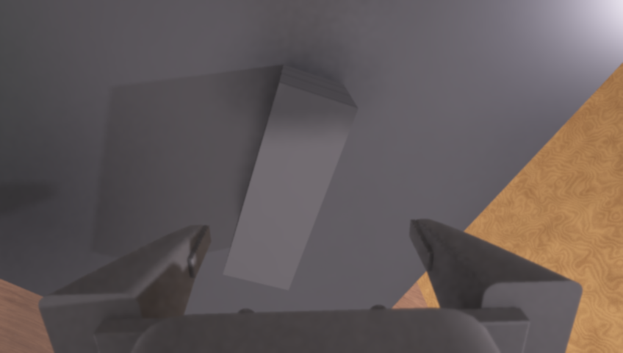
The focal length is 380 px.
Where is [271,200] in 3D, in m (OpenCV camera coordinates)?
(-0.025, 0.015, 0.238)

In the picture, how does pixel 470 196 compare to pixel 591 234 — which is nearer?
pixel 470 196

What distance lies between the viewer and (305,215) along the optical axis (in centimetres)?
24.4

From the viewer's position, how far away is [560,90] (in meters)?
0.291

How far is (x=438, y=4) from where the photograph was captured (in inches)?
10.38

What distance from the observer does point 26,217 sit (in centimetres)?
31.8

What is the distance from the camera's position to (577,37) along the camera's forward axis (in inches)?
10.86

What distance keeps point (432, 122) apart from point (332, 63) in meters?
0.090

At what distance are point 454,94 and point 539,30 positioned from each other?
0.231 ft

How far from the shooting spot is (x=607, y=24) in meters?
0.273

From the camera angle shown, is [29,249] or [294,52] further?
[29,249]

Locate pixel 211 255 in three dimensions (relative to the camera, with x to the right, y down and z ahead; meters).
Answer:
(-0.088, 0.070, 0.339)

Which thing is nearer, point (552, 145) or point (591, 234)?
point (591, 234)

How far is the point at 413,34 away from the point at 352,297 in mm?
236

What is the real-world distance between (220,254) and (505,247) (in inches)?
23.96

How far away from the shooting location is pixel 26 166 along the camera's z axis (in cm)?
30.0

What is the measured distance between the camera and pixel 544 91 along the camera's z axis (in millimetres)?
291

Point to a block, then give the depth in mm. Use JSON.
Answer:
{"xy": [289, 176], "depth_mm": 232}
